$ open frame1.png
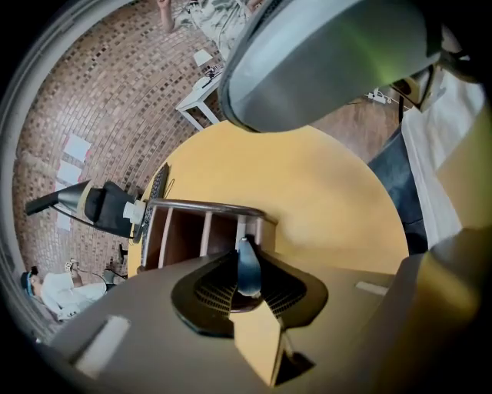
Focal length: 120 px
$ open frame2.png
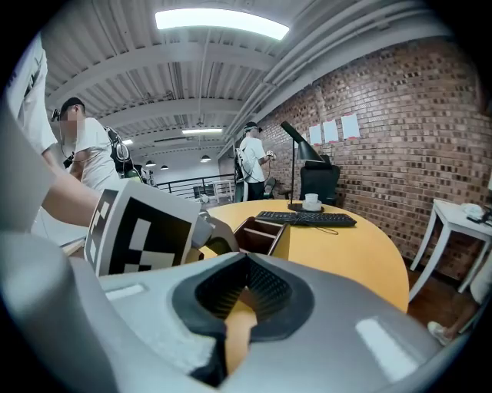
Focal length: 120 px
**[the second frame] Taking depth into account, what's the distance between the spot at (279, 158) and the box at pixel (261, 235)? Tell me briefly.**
253.9 centimetres or so.

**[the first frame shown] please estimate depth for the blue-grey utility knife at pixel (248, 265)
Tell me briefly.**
Close to 8.1 centimetres.

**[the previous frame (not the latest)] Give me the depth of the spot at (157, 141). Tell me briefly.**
117.4 centimetres, roughly.

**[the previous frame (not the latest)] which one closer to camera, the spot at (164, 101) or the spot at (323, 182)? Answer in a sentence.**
The spot at (323, 182) is closer.

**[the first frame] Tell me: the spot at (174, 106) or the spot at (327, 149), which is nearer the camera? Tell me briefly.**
The spot at (327, 149), it seems.

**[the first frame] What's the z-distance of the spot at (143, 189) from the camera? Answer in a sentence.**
The spot at (143, 189) sits about 125.9 centimetres away.

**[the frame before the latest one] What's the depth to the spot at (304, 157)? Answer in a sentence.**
It's 19.0 centimetres away.

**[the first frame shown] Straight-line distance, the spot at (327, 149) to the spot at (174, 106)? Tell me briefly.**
Roughly 173.9 centimetres in a straight line.

